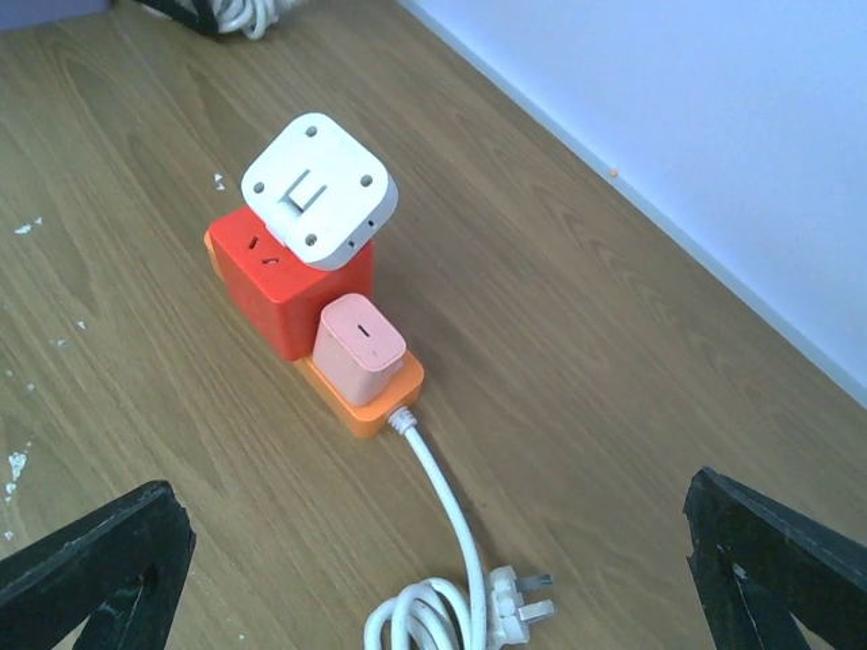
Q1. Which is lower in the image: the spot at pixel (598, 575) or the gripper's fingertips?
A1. the spot at pixel (598, 575)

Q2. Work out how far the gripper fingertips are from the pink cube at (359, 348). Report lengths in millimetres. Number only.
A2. 161

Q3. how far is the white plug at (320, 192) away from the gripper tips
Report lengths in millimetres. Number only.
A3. 179

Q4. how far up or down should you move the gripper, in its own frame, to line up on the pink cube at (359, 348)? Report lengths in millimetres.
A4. 48 down

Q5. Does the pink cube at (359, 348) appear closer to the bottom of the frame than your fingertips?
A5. no

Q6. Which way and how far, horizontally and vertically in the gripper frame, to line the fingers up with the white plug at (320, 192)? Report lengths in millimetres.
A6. 52 left, then 20 up

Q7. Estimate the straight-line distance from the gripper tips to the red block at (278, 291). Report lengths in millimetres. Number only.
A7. 168

